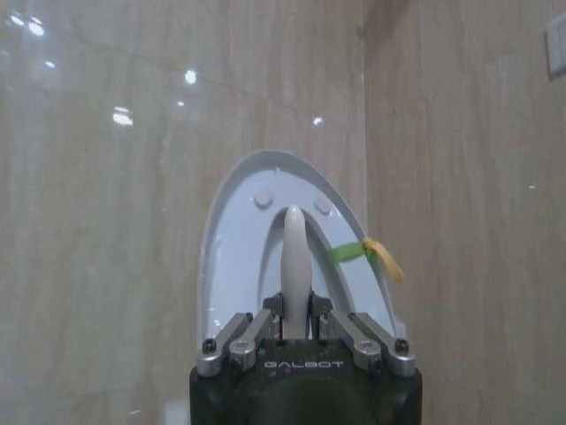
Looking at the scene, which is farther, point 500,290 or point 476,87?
point 476,87

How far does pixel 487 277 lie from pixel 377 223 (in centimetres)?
38.2

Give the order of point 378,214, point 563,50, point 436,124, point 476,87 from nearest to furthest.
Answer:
point 563,50
point 476,87
point 436,124
point 378,214

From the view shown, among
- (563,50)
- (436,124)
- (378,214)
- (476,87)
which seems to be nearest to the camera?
(563,50)

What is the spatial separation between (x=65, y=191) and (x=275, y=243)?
481 mm

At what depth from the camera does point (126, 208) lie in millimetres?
687

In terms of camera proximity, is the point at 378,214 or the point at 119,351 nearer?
the point at 119,351

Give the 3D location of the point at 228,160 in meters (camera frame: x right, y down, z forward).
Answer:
(-0.160, -0.118, 0.828)

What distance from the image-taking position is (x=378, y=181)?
1028mm

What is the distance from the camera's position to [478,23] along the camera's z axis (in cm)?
75.8

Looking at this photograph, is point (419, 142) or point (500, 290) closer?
point (500, 290)

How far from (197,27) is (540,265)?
3.163ft

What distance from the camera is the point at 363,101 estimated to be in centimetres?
112.2

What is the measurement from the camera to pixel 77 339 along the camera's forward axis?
60.3 cm

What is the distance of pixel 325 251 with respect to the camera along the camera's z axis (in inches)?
23.01

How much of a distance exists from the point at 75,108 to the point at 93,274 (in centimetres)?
29.4

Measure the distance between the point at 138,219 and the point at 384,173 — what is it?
2.573 feet

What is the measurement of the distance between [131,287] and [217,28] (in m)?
0.60

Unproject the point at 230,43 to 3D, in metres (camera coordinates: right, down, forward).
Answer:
(-0.163, -0.391, 0.870)

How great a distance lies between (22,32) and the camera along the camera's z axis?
0.63 m

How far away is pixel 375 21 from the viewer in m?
1.11

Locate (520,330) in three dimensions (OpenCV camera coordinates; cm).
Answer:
(52.3, 19.2, 61.9)

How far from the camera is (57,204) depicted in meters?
0.62
